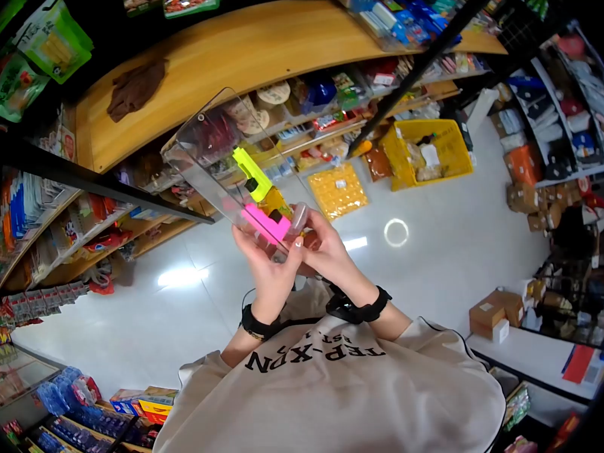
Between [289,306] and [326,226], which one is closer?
[326,226]

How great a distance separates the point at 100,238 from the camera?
0.591 metres

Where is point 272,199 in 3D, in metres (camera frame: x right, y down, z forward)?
(-0.041, -0.038, 0.319)

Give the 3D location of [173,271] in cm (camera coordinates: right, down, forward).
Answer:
(-75.7, 27.2, 120.4)

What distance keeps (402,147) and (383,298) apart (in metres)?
1.064

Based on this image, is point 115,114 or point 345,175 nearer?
point 115,114

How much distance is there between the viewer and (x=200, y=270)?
3.961 ft

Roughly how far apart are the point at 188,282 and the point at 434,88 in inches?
68.31

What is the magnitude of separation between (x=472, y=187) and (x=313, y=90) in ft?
4.515

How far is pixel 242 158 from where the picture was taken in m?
0.282

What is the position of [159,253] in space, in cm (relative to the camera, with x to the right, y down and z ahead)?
(-81.0, 15.7, 114.6)

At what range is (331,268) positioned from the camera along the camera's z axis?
31.1 centimetres

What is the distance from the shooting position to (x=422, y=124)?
119.4 centimetres

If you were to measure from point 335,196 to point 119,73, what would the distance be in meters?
1.156

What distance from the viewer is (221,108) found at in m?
0.448

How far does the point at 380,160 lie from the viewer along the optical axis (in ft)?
4.267

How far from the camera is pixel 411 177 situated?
1142mm

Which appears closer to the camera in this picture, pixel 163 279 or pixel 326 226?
pixel 326 226

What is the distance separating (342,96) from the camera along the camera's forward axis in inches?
22.79

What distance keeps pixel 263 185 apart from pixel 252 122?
0.324m

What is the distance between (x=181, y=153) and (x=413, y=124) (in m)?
1.243
